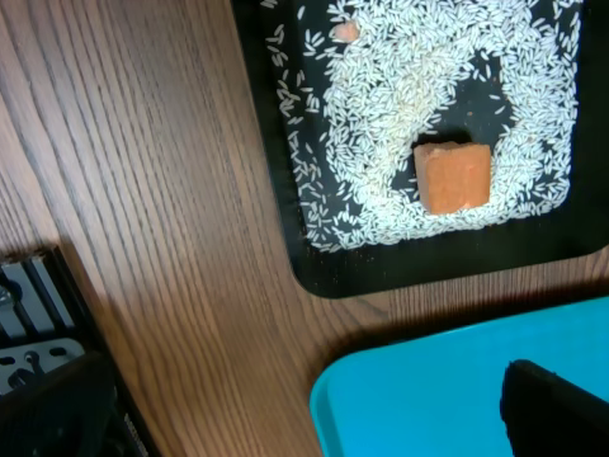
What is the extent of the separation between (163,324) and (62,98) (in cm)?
15.8

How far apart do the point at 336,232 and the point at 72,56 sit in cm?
17.9

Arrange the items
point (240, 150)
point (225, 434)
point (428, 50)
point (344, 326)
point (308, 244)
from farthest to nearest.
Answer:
point (225, 434)
point (344, 326)
point (308, 244)
point (240, 150)
point (428, 50)

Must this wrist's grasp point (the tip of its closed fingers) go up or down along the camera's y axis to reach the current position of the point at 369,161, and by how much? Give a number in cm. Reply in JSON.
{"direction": "up", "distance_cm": 7.3}

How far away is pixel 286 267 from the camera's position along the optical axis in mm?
276

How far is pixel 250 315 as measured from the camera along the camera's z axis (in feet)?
0.955

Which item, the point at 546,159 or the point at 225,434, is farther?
the point at 225,434

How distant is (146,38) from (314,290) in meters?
0.173

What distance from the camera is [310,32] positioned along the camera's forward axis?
21.5 centimetres

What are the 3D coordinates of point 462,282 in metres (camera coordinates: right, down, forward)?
(0.109, 0.037, 0.283)

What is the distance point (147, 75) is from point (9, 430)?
0.203 m

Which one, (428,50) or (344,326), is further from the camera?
(344,326)

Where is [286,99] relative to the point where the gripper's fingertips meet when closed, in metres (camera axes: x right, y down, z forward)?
(-0.010, -0.105, 0.134)

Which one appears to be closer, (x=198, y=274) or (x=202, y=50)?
(x=202, y=50)

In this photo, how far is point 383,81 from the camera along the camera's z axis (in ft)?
0.738

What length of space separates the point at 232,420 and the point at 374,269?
178mm

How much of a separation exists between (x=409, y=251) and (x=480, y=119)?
0.089m

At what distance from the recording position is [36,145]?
240 mm

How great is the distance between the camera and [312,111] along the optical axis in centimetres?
23.1

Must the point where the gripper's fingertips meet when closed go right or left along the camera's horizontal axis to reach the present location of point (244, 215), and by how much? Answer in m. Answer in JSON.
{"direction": "left", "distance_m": 0.038}

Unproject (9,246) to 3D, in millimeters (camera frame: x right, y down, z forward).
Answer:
(-191, 12, 266)

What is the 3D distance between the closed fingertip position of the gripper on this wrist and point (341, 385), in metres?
0.238

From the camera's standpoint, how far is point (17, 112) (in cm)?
23.3

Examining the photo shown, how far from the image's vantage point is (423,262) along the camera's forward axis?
262mm

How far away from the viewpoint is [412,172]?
246 mm

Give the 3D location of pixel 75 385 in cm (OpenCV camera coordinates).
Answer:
(-4.5, 3.1, 8.1)

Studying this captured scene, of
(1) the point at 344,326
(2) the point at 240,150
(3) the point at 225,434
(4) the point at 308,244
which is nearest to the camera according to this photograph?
(2) the point at 240,150
